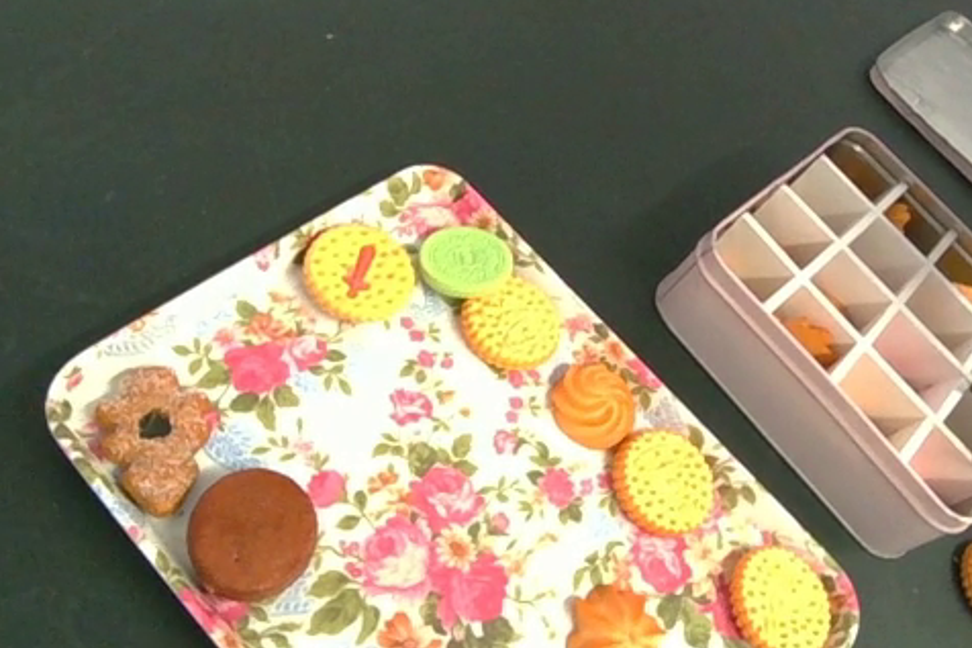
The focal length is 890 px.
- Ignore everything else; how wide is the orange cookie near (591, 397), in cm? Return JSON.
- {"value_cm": 3.9}
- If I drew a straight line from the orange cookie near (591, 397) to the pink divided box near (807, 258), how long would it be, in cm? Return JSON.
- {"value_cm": 15.8}
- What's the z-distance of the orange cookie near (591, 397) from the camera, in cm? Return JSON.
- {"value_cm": 40.4}
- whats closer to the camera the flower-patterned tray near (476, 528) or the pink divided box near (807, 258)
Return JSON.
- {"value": "flower-patterned tray"}
